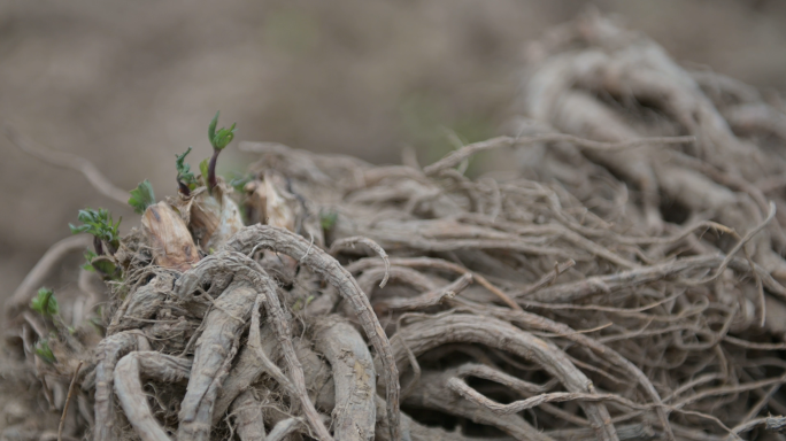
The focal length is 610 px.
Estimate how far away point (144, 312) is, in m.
0.217
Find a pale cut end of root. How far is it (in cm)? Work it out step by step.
Pixel: (169, 238)
Edges: (151, 206), (186, 270)
Size in the image = √((186 − 151)² + (270 − 206)²) = 73 px
Actual size ≈ 2.8 cm
Distance from the camera = focal length × actual size / size in the image = 610 × 2.8 / 73 = 23.4 cm
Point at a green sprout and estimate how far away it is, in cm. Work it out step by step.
Pixel: (217, 147)
Edges: (208, 191), (217, 111)
Size in the image = √((217 − 208)² + (191 − 111)²) = 81 px
Actual size ≈ 3.1 cm
Distance from the camera = focal length × actual size / size in the image = 610 × 3.1 / 81 = 23.3 cm
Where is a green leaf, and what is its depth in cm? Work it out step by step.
Pixel: (98, 225)
Edges: (77, 216), (118, 234)
Size in the image = √((118 − 77)² + (234 − 216)²) = 45 px
Actual size ≈ 1.7 cm
Distance from the camera = focal length × actual size / size in the image = 610 × 1.7 / 45 = 23.0 cm
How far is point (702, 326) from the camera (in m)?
0.283
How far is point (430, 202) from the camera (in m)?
0.330
